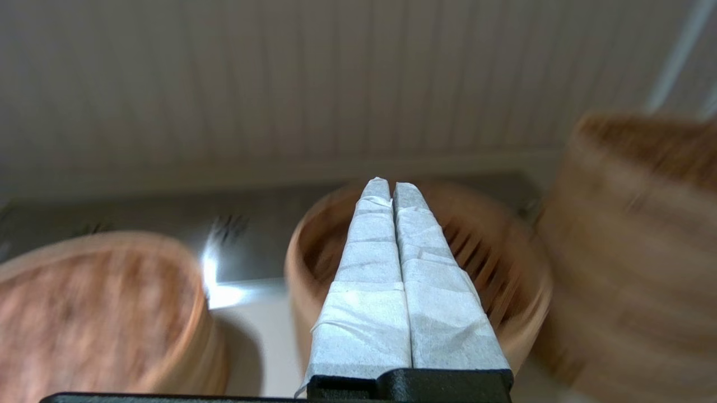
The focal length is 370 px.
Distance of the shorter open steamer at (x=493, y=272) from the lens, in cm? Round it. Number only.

41

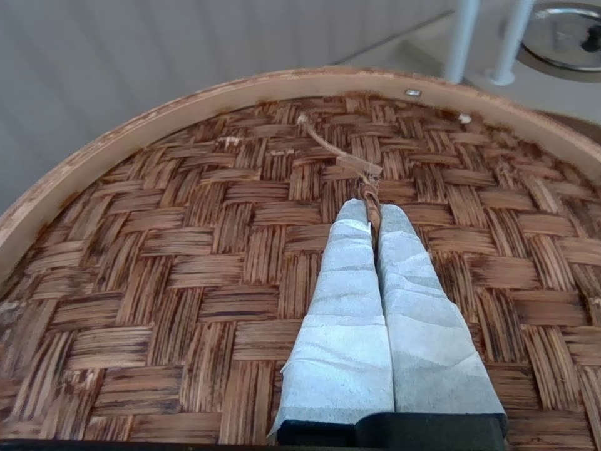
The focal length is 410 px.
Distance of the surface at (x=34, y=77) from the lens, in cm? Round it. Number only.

40

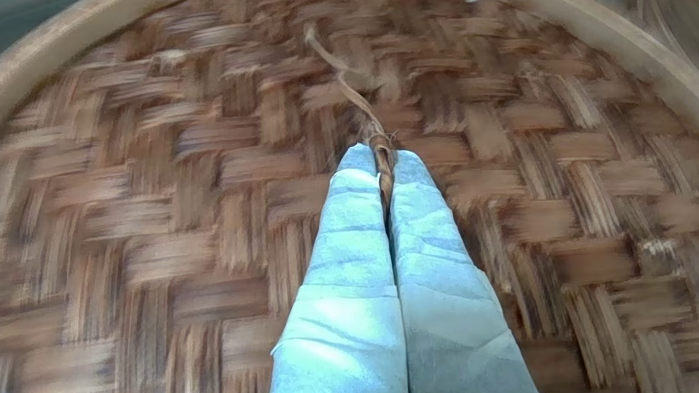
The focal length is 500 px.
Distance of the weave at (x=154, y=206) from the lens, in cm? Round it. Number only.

14

